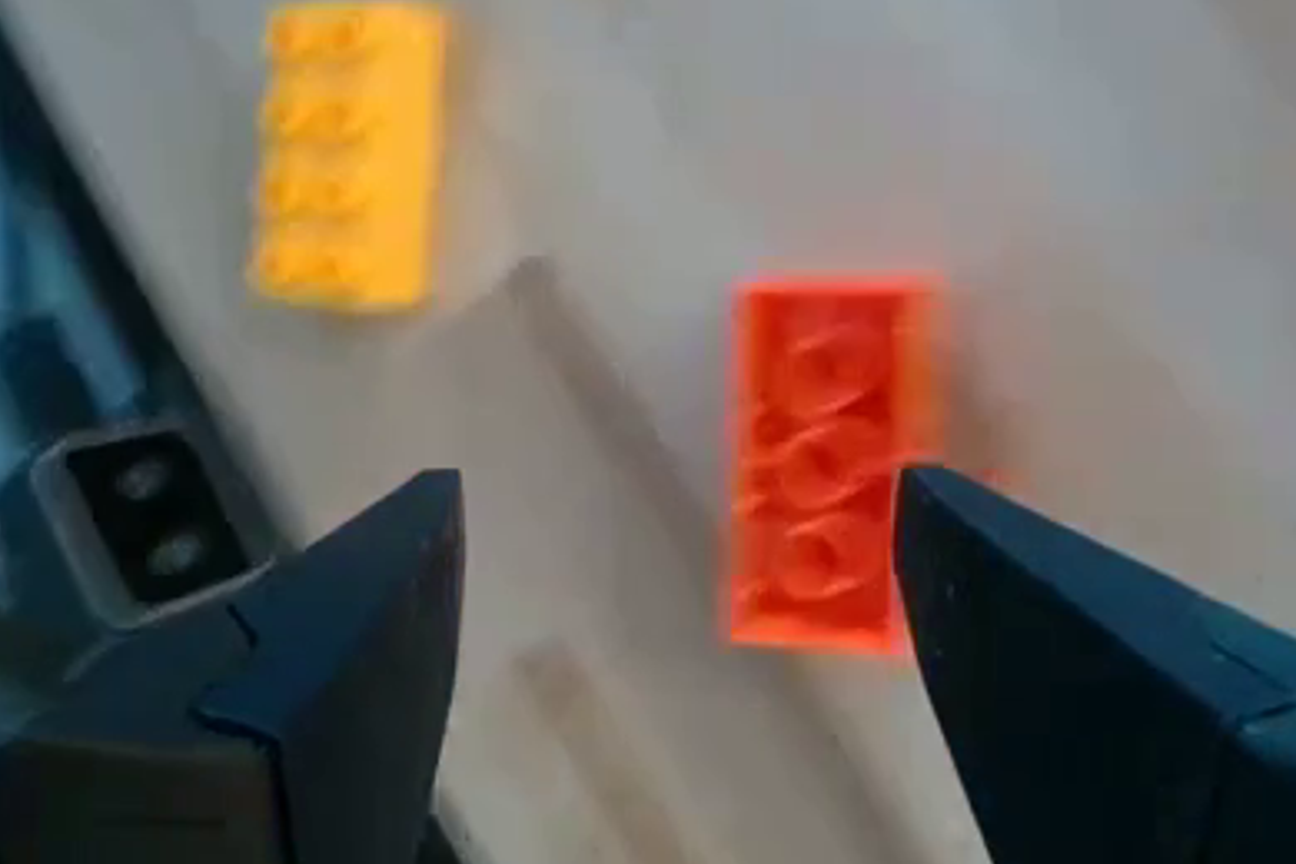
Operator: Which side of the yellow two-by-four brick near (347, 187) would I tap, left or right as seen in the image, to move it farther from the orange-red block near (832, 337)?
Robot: right
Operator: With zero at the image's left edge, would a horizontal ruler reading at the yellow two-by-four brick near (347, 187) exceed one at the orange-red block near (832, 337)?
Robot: no
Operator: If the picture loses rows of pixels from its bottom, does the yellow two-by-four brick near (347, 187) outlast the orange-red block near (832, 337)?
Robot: yes
